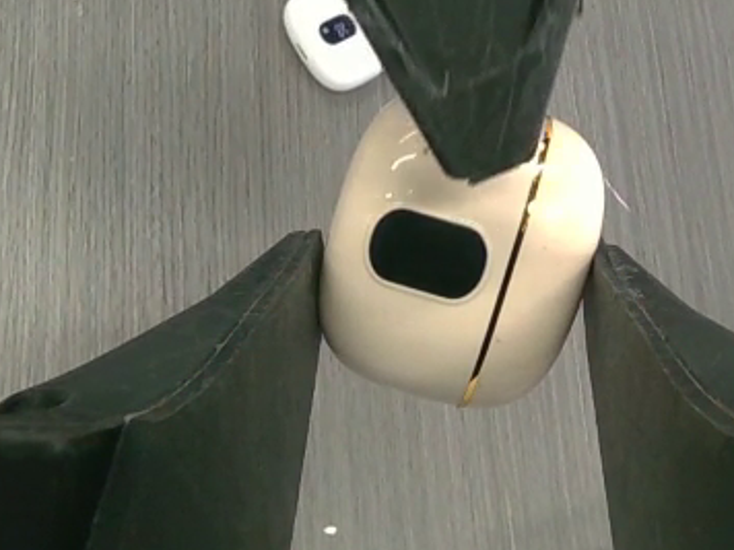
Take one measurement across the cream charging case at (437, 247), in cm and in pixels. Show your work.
Actual span ≈ 4.2 cm
Endpoints: (333, 224), (584, 280)
Apparent span = sqrt((584 - 333)^2 + (280 - 224)^2) = 257 px
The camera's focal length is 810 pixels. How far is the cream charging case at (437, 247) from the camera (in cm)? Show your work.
Distance = focal length * actual span / apparent span = 810 * 4.2 / 257 = 13.2 cm
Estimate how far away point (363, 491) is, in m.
0.356
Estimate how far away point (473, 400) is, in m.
0.138
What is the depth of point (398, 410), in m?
0.374
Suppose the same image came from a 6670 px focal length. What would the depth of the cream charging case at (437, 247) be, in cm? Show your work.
Distance = focal length * actual span / apparent span = 6670 * 4.2 / 257 = 109.0 cm
